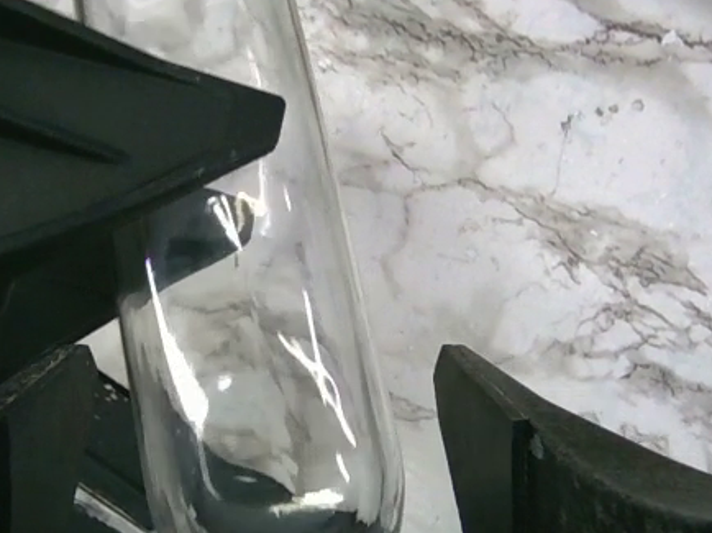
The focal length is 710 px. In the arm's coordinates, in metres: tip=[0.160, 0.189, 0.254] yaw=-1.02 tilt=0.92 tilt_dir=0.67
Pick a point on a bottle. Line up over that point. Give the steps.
Bottle: pixel (266, 428)
Spot straight below the gripper: (272, 356)
Offset right in the image: about -0.001 m
Offset up in the image: about -0.015 m
Image right, in the arm's axes = (cos(yaw), sin(yaw)) = (cos(-1.02), sin(-1.02)) = (0.523, -0.852)
Image up, in the arm's axes = (-sin(yaw), cos(yaw)) = (0.852, 0.523)
Move = offset right * image right + offset up * image up = -0.001 * (0.523, -0.852) + (-0.015) * (0.852, 0.523) = (-0.013, -0.007) m
Target = tip + move = (0.160, 0.189) + (-0.013, -0.007) = (0.147, 0.182) m
Distance to move = sqrt((-0.013)^2 + (-0.007)^2) = 0.015 m
Already lined up (within 0.02 m)? 0.015 < 0.02, so yes
